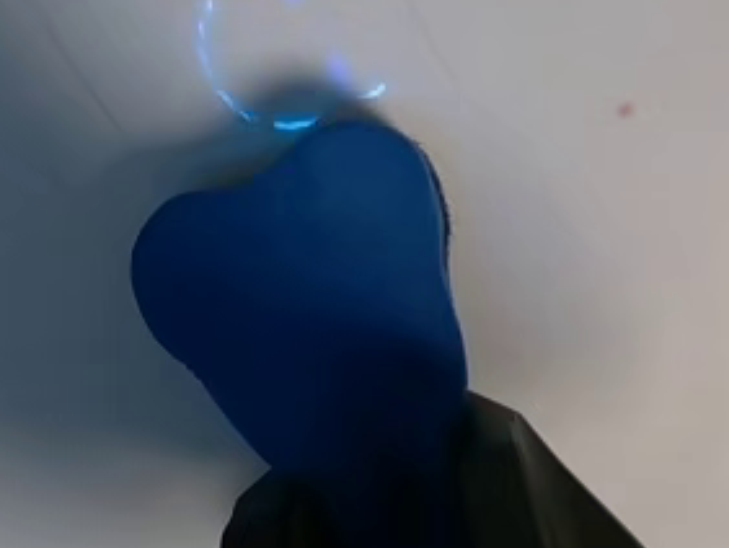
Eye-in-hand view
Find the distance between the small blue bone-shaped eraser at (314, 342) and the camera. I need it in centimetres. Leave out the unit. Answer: 12.4
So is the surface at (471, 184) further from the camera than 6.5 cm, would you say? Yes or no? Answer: Yes
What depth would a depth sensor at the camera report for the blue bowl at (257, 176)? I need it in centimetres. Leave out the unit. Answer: Not in view
